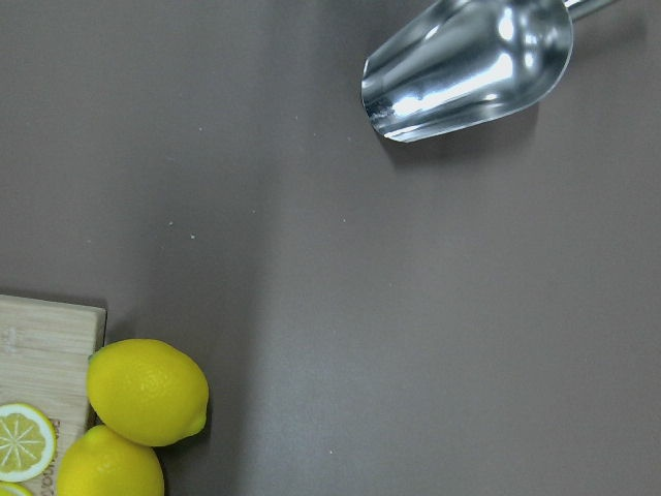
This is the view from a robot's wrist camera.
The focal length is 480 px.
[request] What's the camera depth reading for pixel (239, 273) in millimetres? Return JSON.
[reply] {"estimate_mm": 371}
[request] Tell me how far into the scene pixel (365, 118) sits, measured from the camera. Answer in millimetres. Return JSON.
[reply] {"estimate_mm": 370}
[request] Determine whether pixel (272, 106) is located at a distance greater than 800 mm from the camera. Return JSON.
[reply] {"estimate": false}
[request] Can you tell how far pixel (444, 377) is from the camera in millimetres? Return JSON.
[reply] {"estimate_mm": 374}
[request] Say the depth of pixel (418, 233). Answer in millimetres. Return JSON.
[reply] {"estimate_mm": 371}
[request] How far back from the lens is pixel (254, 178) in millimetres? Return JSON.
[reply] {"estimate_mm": 370}
